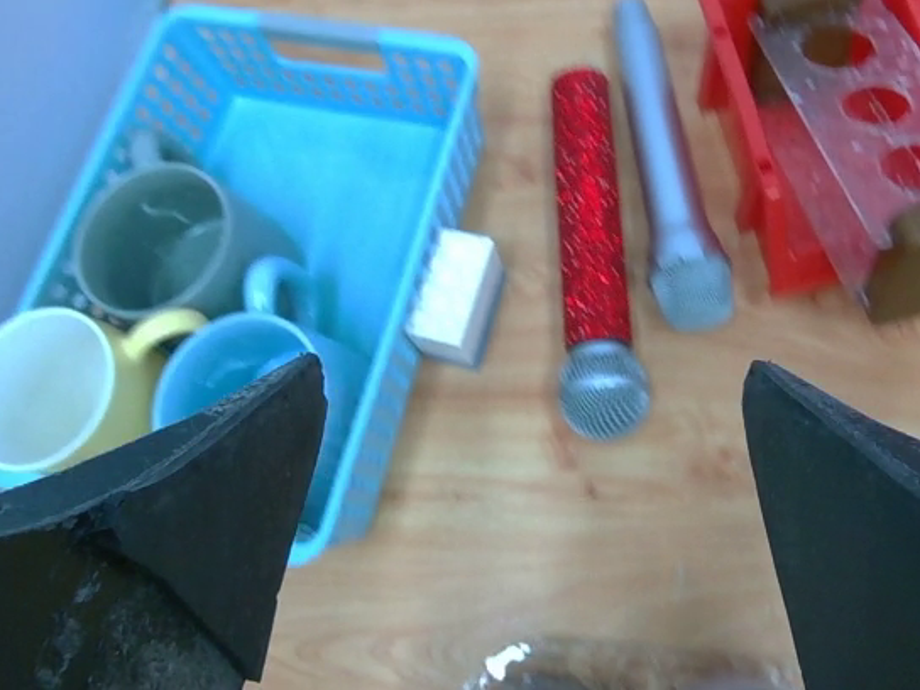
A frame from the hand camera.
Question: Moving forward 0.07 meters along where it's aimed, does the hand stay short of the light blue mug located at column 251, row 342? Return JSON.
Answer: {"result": true}

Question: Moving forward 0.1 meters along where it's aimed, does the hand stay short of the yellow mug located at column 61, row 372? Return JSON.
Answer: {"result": true}

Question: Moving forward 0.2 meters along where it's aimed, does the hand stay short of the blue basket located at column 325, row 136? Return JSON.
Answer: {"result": true}

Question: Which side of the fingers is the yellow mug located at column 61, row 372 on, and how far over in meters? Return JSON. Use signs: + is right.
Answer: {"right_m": -0.259}

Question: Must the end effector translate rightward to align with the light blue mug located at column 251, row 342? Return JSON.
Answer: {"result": false}

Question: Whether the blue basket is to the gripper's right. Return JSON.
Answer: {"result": false}

